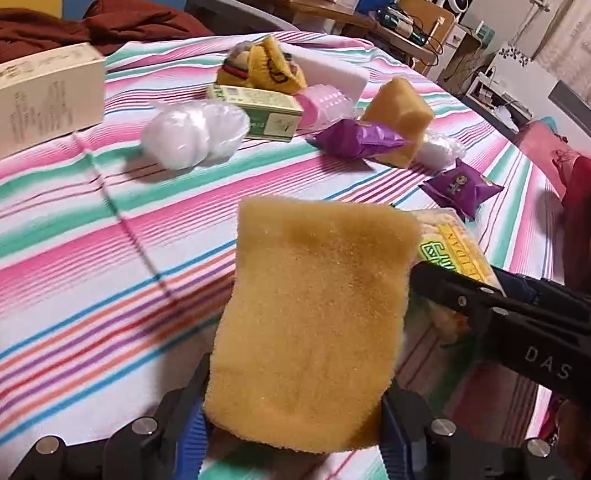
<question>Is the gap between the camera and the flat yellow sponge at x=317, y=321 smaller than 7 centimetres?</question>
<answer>no</answer>
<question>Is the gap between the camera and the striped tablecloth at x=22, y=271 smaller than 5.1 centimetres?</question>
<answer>no</answer>
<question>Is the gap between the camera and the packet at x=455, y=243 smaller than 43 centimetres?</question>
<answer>yes</answer>
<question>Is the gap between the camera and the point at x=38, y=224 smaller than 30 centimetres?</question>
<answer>yes</answer>
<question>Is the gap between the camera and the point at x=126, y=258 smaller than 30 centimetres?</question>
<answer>yes</answer>
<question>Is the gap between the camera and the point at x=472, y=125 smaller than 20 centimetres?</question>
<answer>no</answer>
